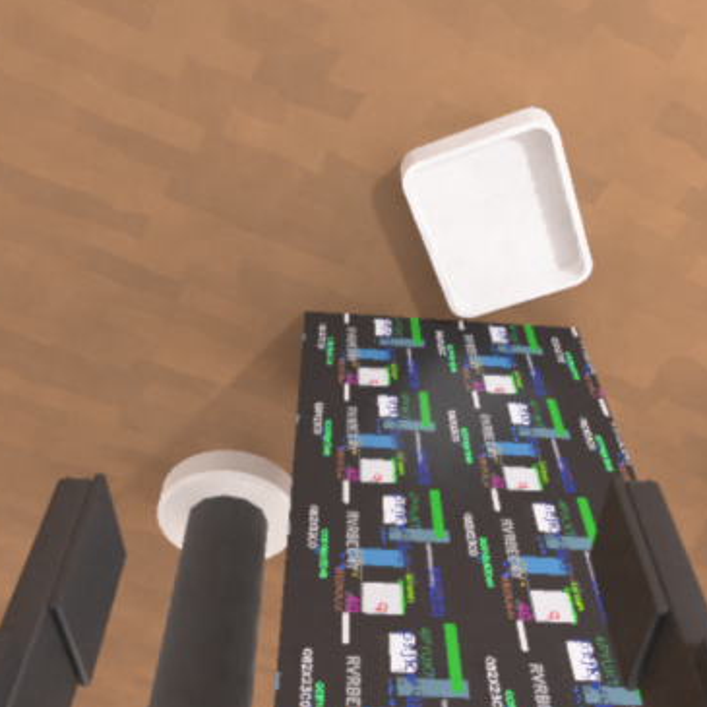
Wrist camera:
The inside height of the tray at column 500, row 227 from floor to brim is 1.3 cm.
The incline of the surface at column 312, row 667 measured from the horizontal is 90°.
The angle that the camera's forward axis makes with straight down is 38°.
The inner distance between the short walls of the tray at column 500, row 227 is 8.7 cm.
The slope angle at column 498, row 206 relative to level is 0°.
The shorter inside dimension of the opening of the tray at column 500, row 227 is 6.8 cm.
